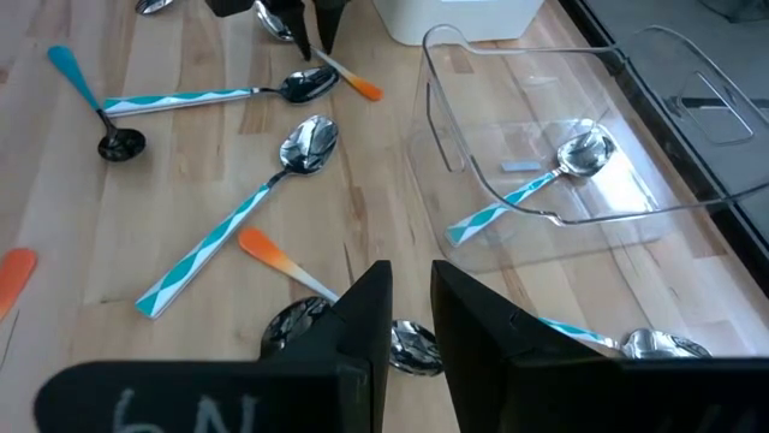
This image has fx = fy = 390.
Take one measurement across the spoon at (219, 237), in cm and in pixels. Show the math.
True size ≈ 19.8 cm
Endpoints: (144, 313), (334, 122)
Size in the image = sqrt((334 - 144)^2 + (313 - 122)^2) = 269 px
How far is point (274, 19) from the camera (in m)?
0.410
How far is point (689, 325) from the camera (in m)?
0.313
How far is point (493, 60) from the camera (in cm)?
45.6
